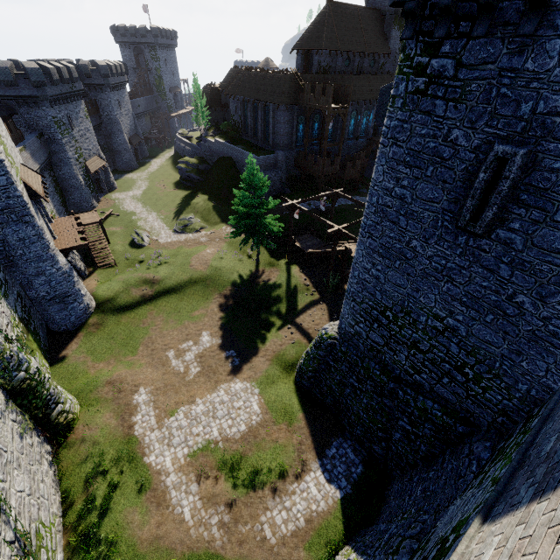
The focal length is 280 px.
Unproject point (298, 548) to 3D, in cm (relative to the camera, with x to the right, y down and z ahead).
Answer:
(84, 1194, 1247)

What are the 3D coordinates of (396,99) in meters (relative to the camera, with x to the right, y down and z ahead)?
(3.76, -5.82, 9.02)

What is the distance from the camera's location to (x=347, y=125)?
149ft

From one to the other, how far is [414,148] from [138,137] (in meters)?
67.5

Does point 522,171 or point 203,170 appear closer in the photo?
point 522,171

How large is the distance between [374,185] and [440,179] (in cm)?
256

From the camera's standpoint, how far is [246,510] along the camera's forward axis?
1353cm

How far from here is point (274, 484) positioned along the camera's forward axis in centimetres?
1438

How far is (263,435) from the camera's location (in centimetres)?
1656

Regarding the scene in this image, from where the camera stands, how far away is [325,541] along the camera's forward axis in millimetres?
12680

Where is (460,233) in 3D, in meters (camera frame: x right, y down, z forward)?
(5.69, -1.47, 8.82)

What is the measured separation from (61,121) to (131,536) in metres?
45.6

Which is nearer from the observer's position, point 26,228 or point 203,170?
point 26,228

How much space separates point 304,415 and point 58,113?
46.1 metres

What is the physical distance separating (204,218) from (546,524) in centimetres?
4196

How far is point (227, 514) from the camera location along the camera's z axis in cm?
1340

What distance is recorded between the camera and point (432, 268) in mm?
9992

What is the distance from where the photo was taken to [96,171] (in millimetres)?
44312

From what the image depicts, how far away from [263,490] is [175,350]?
38.9 feet

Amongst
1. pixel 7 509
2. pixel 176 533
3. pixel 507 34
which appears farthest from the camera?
pixel 176 533

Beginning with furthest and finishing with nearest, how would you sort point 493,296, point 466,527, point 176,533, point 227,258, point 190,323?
point 227,258, point 190,323, point 176,533, point 493,296, point 466,527

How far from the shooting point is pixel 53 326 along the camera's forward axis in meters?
22.4

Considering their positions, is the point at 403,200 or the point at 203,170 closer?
the point at 403,200
